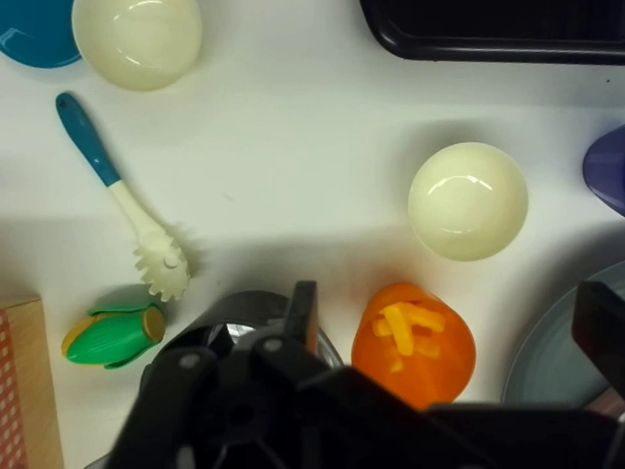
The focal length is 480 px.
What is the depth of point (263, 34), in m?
0.33
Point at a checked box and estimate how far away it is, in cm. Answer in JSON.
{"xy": [33, 391], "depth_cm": 35.8}
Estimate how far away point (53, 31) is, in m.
0.33
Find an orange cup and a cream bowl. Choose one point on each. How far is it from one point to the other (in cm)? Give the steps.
Orange cup: at (437, 378), depth ~ 30.3 cm
Cream bowl: at (468, 202), depth ~ 34.2 cm
Offset in the image plane ~ 11.8 cm
Depth offset = 34.2 - 30.3 = 3.9 cm
Total distance = sqrt(offset in the image plane**2 + depth offset**2) = sqrt(11.8**2 + 3.9**2) = 12.4 cm
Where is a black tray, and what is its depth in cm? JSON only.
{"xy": [538, 52], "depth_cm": 30.5}
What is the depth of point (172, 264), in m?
0.35
